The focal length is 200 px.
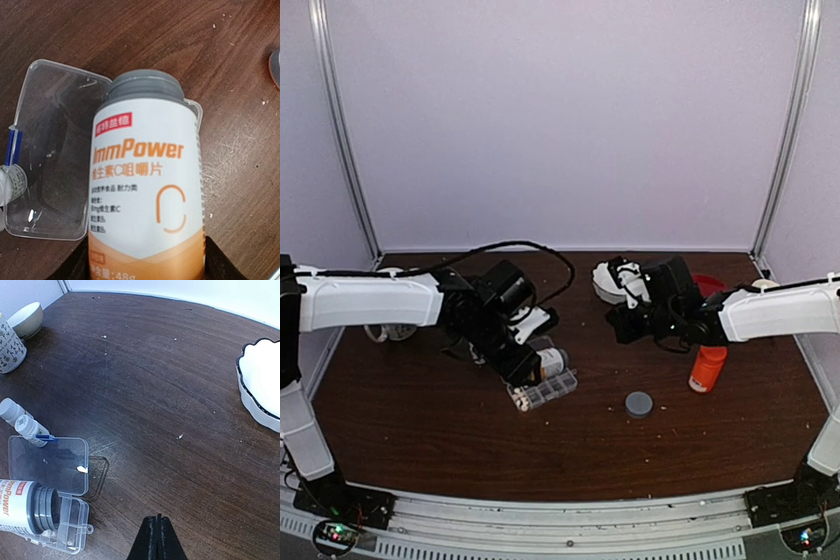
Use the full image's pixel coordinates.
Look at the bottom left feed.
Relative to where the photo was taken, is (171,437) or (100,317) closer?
(171,437)

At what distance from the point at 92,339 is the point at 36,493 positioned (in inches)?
12.21

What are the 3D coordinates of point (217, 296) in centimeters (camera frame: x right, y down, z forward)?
(16.1, -26.6, 34.3)

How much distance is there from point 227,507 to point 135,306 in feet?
1.417

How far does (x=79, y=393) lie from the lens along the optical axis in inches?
11.73

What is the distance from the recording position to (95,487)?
0.220 meters

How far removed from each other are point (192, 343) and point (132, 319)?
0.496 ft

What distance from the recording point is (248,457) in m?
0.199

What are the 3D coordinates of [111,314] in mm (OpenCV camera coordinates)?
(-69, -241, 405)

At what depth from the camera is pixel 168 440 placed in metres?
0.230

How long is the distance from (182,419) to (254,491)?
122mm

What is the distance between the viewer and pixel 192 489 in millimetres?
197

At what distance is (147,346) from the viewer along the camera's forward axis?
319mm

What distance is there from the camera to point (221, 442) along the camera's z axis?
215mm

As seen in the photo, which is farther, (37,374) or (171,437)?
(37,374)

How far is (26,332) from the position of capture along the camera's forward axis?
407mm

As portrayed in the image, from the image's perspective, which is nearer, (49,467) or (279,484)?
(279,484)
